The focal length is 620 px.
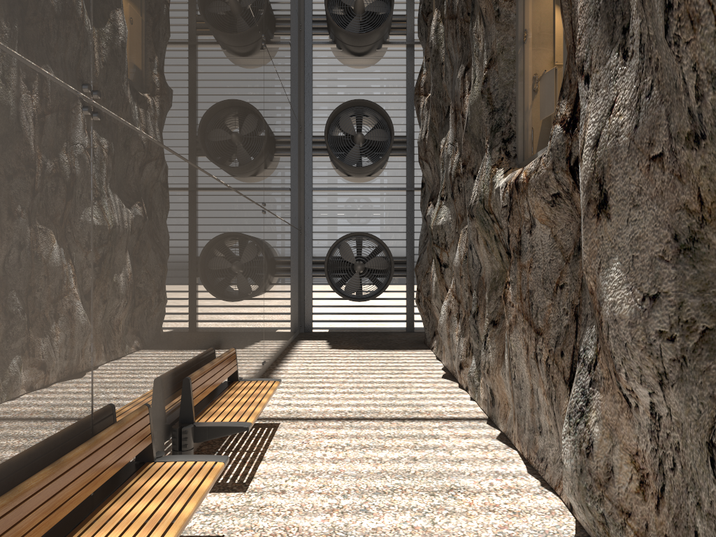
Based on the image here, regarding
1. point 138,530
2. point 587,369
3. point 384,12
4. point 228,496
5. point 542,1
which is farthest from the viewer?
point 384,12

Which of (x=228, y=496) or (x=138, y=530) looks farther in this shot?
(x=228, y=496)

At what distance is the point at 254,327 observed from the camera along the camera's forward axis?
8.56 meters

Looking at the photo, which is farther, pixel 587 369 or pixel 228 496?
pixel 228 496

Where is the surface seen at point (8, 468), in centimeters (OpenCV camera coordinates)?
(-143, 82, 254)

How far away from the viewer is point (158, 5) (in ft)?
14.5

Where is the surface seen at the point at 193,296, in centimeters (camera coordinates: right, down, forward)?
(-143, 24, 537)

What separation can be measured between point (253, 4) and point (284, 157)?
380cm

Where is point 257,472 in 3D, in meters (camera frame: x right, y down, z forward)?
(-0.80, 1.63, 4.96)

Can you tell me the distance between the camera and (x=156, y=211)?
14.4ft

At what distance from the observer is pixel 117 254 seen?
12.1 ft

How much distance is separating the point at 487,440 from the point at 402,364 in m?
4.56

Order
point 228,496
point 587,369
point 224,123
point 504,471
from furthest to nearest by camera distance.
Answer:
point 224,123 > point 504,471 > point 228,496 > point 587,369

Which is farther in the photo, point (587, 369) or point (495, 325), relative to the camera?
point (495, 325)

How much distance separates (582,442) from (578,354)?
2.08ft

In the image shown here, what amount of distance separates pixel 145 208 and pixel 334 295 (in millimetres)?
11612

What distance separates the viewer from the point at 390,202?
1554cm

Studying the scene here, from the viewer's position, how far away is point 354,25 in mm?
14519

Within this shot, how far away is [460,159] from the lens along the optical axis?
8832 millimetres

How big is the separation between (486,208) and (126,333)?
3742mm

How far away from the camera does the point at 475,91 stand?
7308mm

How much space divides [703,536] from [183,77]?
466cm

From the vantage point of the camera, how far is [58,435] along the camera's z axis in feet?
9.70
